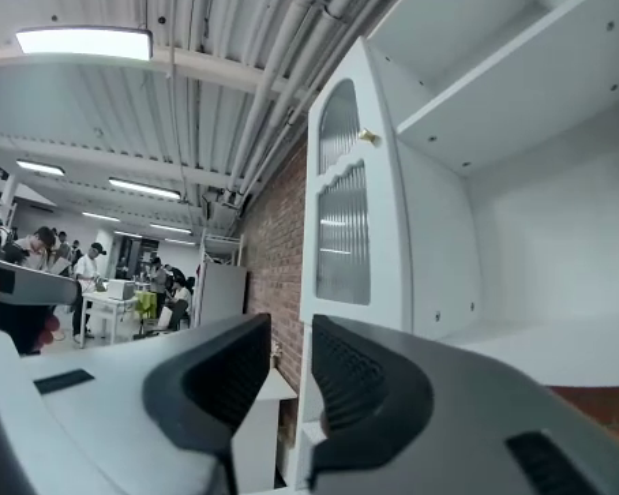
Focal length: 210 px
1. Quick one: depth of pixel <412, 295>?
9.9 in
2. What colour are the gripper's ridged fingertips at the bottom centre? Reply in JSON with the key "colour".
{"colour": "black"}
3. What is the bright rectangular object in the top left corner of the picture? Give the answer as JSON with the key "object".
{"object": "ceiling light"}
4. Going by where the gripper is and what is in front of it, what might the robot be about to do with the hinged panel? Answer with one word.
Closing
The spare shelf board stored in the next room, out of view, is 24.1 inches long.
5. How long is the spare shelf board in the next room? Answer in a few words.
24.1 inches
